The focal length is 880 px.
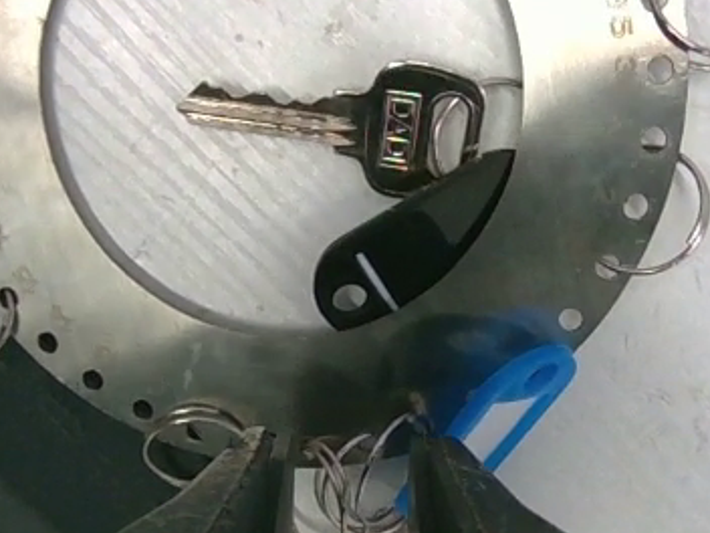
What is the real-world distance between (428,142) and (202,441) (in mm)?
75

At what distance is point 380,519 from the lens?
7.01 inches

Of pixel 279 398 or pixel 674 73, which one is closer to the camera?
pixel 674 73

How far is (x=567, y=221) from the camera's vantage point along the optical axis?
156 mm

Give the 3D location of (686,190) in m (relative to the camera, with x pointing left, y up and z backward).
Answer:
(-0.060, 0.013, -0.158)

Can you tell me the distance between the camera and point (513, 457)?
0.568 feet

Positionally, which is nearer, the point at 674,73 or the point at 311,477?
the point at 674,73

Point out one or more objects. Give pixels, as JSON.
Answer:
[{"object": "keyring", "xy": [585, 116]}]

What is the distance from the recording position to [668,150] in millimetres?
153

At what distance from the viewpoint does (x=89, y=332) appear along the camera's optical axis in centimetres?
17.2

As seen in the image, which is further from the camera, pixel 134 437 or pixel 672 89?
pixel 134 437

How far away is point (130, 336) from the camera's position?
0.172m

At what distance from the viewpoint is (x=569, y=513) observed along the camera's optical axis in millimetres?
175

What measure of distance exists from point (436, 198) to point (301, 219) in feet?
0.085

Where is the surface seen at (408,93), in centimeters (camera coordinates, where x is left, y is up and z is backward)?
(-0.9, 2.9, -15.4)

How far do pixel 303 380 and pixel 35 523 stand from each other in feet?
0.225

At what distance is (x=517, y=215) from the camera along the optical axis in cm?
15.7

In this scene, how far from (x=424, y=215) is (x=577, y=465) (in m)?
0.060
